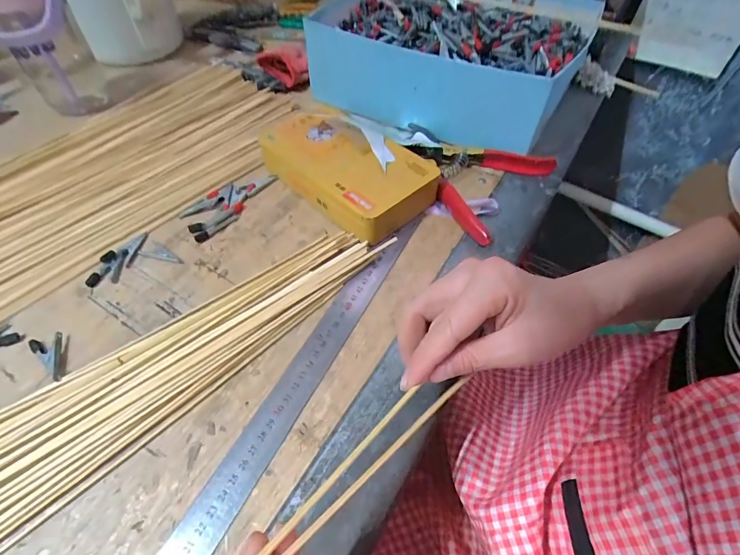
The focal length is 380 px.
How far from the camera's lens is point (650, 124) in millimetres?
823

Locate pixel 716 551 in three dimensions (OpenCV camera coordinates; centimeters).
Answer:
(17.1, 13.5, 18.5)

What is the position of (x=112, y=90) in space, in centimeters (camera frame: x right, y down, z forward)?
(-37.4, -27.2, 54.6)

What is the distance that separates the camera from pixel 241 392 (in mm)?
280

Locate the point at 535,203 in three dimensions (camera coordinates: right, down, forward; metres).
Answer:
(0.178, -0.079, 0.404)

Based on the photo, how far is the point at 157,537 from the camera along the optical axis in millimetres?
225

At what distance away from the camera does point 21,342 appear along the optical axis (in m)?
0.297

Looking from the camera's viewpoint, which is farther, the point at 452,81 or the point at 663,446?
the point at 452,81

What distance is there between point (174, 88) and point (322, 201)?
0.315 meters

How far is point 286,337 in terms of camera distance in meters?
0.306

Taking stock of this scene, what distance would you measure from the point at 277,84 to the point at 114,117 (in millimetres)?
213

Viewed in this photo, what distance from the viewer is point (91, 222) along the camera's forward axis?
1.228 feet

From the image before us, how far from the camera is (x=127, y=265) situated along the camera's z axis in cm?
34.6

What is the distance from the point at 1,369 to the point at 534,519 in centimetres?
40.3

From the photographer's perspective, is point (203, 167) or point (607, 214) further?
point (607, 214)

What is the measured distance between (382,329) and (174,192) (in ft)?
0.907

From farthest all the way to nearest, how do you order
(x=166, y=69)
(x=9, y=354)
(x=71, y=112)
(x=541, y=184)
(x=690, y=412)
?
1. (x=166, y=69)
2. (x=71, y=112)
3. (x=541, y=184)
4. (x=9, y=354)
5. (x=690, y=412)

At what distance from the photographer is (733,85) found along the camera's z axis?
0.708 meters

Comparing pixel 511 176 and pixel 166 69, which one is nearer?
pixel 511 176

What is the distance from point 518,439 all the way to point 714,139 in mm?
824

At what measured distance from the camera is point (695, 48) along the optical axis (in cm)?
71.6

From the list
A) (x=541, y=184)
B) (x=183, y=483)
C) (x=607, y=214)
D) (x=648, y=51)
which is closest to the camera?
(x=183, y=483)

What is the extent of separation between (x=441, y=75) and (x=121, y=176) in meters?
0.378
